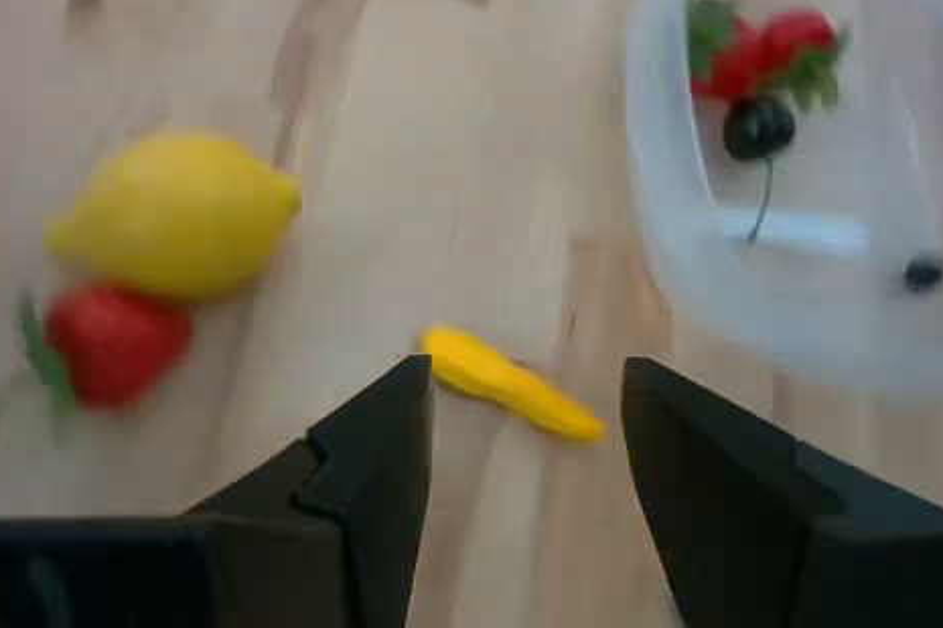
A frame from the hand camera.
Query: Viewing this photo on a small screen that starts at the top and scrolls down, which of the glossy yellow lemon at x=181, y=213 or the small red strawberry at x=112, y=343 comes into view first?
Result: the glossy yellow lemon
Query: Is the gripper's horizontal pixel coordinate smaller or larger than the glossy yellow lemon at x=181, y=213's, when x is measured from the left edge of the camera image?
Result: larger
